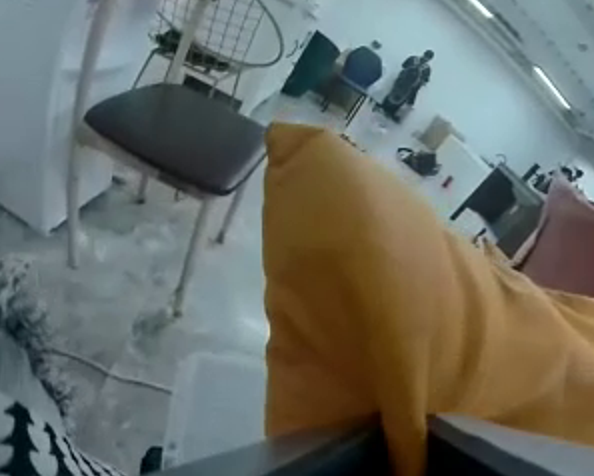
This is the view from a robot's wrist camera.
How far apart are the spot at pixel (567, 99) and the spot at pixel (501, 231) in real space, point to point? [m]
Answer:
Around 4.74 m
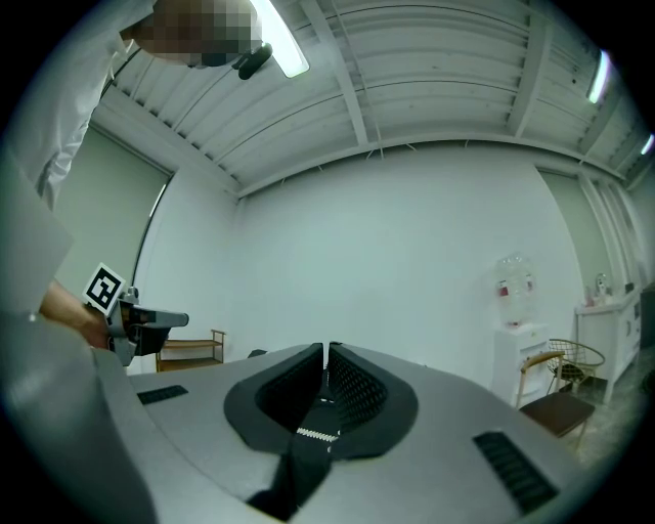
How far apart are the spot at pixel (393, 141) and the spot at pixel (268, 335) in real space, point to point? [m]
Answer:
Around 2.41 m
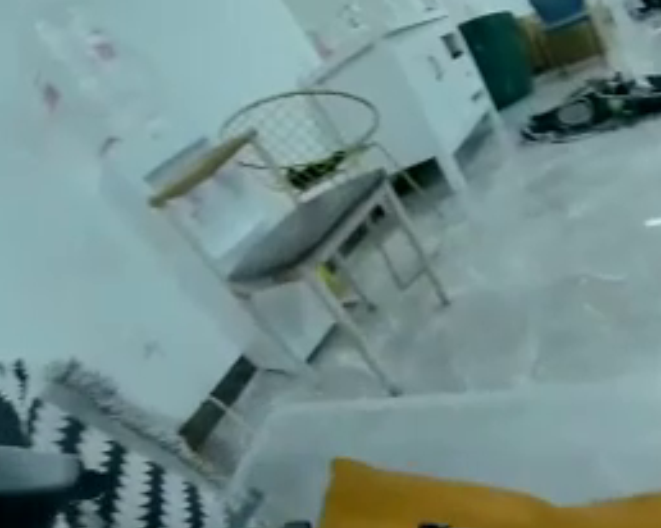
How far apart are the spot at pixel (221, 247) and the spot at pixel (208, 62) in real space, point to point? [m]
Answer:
Around 0.93 m
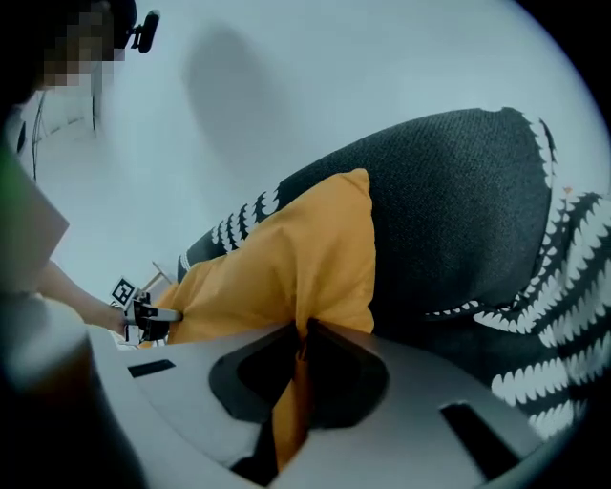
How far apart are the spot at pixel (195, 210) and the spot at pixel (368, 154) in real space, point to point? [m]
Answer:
Around 0.72 m
